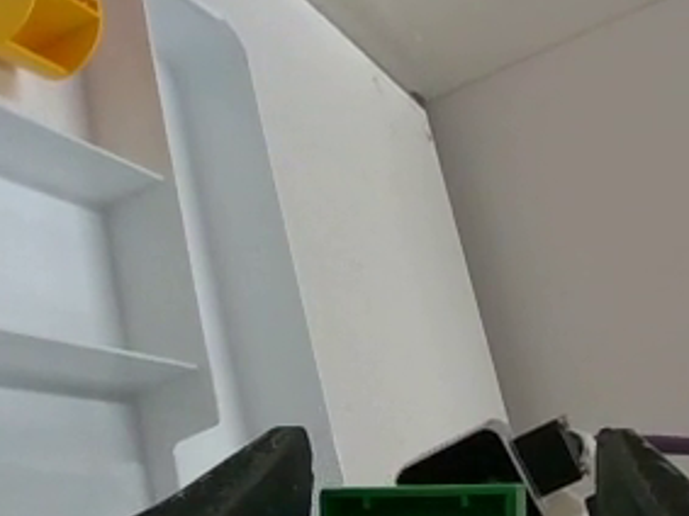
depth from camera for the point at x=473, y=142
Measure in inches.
About 36.0 in from the camera.
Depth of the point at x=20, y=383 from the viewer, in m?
Maybe 0.332 m.
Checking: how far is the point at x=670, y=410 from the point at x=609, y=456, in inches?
Estimated: 26.8 in.
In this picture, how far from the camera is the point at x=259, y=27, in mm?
It's 634 mm away.
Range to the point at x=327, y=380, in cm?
The point at x=327, y=380 sits about 53.3 cm away.
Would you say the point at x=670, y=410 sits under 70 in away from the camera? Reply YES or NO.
YES
